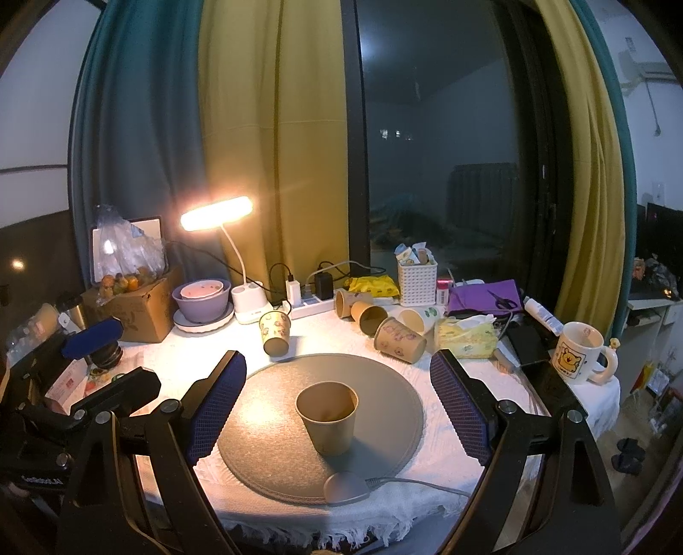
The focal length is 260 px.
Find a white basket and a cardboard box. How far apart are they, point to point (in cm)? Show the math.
White basket: at (416, 280), depth ~ 66.7 cm
Cardboard box: at (145, 311), depth ~ 49.2 cm
Gap in the image plane ~ 65.7 cm
Depth gap = 66.7 - 49.2 = 17.5 cm
Straight-line distance = sqrt(gap in the image plane**2 + depth gap**2) = sqrt(65.7**2 + 17.5**2) = 68.0 cm
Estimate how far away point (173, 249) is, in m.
0.67
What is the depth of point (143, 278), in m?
0.54
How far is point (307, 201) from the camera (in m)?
0.65
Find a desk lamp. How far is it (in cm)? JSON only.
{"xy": [250, 299], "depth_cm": 67.8}
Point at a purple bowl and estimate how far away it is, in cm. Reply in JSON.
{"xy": [200, 311], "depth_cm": 59.1}
